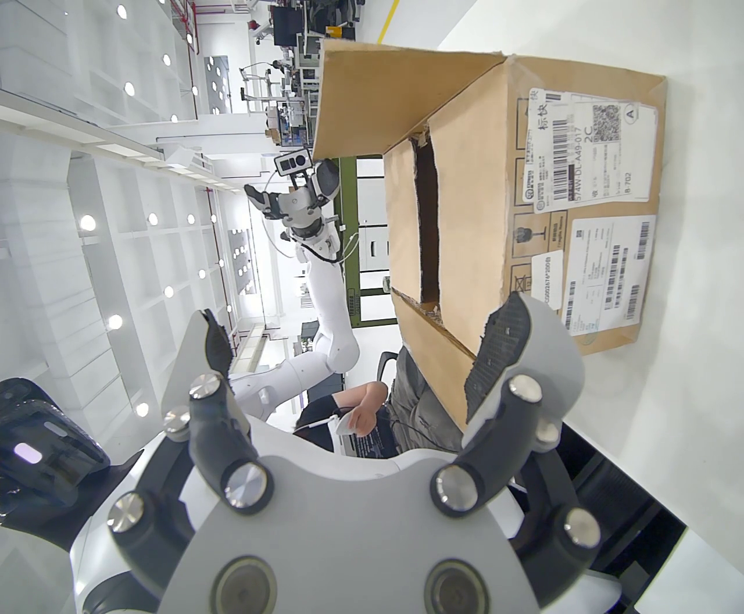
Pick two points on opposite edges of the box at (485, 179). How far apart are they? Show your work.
Actual size ~ 24.4 cm
Edges: (471, 363), (495, 53)
Size in the image = sqrt((495 - 471)**2 + (363 - 53)**2) = 311 px
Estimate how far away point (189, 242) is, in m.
6.435
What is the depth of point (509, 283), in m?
0.208
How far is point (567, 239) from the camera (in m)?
0.208
